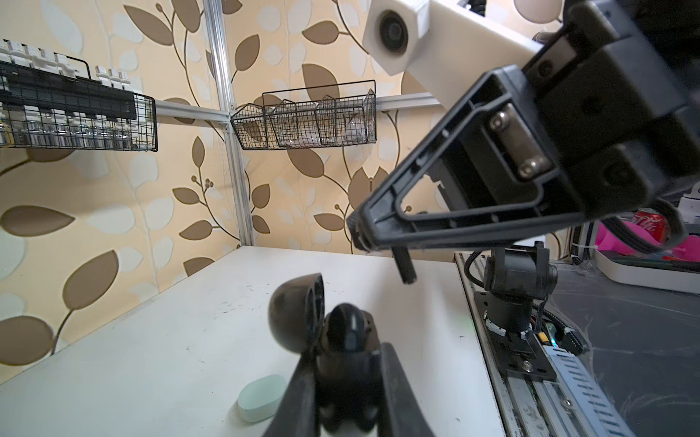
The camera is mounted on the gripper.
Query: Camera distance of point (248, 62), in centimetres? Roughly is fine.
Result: 77
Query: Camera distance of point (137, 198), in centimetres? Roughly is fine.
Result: 57
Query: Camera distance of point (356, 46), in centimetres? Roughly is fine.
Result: 67
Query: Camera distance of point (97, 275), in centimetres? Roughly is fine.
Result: 50
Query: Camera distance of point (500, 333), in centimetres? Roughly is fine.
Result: 40
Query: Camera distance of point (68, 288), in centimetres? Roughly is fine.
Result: 46
